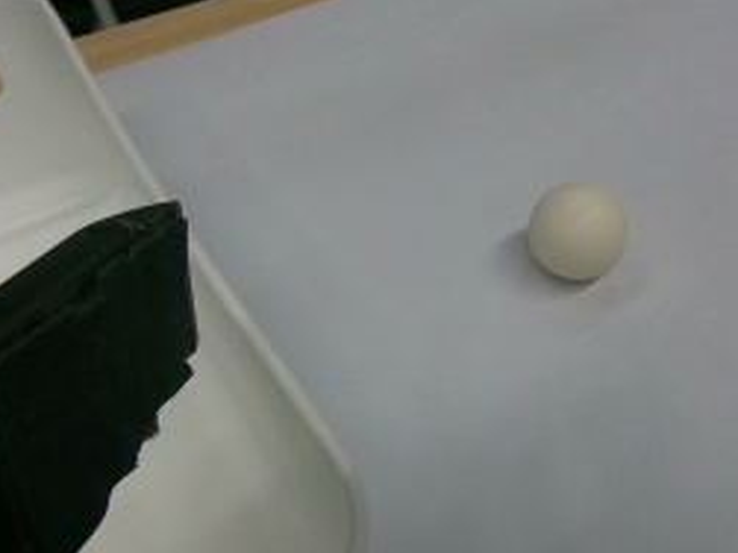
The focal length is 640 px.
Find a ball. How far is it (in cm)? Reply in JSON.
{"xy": [577, 233], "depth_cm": 24.8}
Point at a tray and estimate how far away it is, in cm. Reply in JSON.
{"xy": [1, 163], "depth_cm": 28.4}
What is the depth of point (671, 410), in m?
0.227
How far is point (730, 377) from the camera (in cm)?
23.7
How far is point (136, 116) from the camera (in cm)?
36.0
